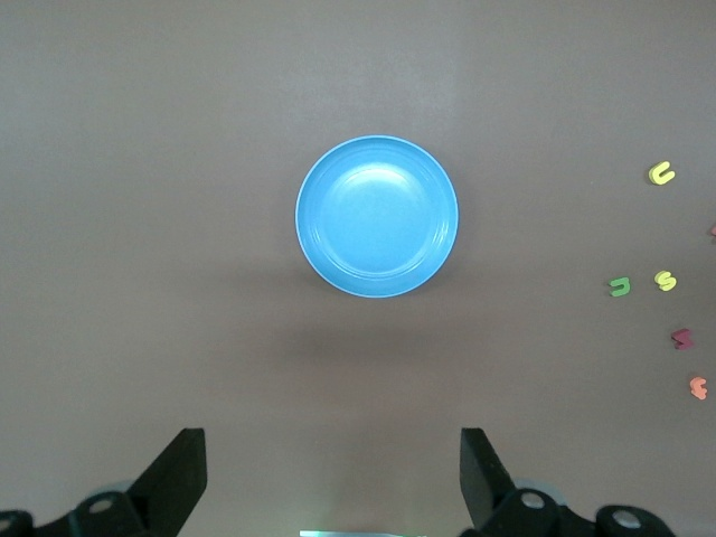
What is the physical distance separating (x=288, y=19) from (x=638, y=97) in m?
0.426

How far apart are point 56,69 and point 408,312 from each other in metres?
0.521

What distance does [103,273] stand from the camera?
0.565 meters

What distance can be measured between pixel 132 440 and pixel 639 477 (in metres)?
0.739

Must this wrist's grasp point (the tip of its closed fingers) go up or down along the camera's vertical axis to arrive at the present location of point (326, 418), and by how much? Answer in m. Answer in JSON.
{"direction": "down", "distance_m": 0.143}

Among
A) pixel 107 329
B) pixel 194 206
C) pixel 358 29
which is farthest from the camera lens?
pixel 107 329

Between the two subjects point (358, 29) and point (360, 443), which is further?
point (360, 443)

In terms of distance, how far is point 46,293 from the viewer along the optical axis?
1.872ft

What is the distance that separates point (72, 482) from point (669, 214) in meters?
0.909

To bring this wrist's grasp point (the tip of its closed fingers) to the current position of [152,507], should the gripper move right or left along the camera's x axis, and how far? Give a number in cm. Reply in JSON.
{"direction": "left", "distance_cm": 4.5}

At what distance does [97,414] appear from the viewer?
61.0cm

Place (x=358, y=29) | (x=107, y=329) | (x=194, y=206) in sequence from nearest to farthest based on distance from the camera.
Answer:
(x=358, y=29)
(x=194, y=206)
(x=107, y=329)

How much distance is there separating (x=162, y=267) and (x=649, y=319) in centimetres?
64.9

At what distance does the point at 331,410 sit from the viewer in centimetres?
60.7

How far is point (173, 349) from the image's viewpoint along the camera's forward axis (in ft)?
1.928

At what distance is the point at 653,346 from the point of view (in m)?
0.585

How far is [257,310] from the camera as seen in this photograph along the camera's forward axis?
575mm

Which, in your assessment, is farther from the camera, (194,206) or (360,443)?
(360,443)

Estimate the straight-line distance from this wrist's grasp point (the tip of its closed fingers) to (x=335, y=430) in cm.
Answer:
47.8

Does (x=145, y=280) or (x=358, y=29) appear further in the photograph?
(x=145, y=280)

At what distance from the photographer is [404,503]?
64.0 cm

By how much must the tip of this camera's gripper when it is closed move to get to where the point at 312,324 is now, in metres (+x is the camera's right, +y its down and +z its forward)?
(-0.055, 0.007, 0.415)

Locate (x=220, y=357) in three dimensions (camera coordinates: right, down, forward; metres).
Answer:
(-0.192, 0.115, 0.590)

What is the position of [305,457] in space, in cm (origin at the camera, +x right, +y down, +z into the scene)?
(-8.0, 26.5, 62.3)

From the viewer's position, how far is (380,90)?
0.515 m

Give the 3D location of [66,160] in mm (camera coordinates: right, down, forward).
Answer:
(-366, -140, 533)

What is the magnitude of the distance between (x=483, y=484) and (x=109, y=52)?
0.601 m
